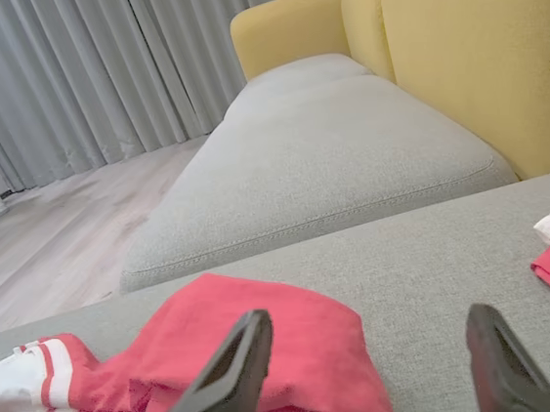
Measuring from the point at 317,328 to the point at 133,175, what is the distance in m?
3.122

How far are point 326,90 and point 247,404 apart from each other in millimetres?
1347

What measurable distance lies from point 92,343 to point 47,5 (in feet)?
12.141

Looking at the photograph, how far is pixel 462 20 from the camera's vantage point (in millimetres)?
763

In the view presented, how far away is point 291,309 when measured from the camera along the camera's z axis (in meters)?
0.203

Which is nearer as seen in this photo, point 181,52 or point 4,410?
point 4,410

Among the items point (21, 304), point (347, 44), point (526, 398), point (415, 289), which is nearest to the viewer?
point (526, 398)

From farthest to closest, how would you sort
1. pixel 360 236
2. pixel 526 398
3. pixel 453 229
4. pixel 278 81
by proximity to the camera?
pixel 278 81, pixel 360 236, pixel 453 229, pixel 526 398

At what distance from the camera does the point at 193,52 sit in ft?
11.896

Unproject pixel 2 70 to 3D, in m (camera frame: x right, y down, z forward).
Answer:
(-1.780, -0.872, 3.709)

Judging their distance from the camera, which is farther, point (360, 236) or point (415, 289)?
point (360, 236)

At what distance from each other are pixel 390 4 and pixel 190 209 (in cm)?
94.8

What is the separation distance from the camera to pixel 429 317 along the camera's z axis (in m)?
0.261

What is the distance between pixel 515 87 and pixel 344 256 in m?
0.385

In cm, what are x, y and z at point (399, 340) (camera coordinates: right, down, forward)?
(6.8, 7.3, 25.2)

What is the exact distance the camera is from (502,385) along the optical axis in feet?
0.244

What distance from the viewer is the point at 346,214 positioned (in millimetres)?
607

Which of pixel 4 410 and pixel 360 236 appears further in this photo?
pixel 360 236

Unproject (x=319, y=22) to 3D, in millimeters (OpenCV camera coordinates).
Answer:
(248, -943, 2685)

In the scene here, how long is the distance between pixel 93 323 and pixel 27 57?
3710 millimetres

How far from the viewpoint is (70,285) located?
172.1 cm

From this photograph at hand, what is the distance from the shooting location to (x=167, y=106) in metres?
3.739

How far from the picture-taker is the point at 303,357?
175 millimetres
